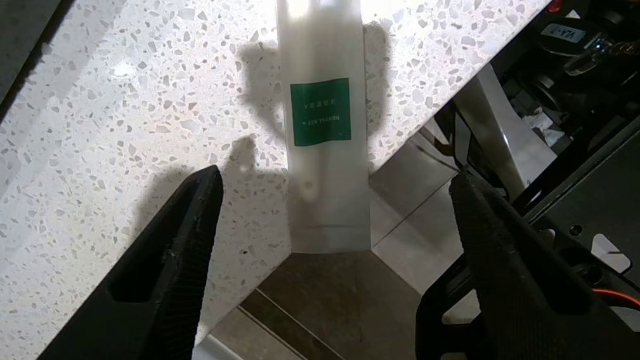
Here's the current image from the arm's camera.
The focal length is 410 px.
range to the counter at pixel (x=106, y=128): 20.3 cm.
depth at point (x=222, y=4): 18.5 cm.
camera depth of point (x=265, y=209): 21.3 cm.
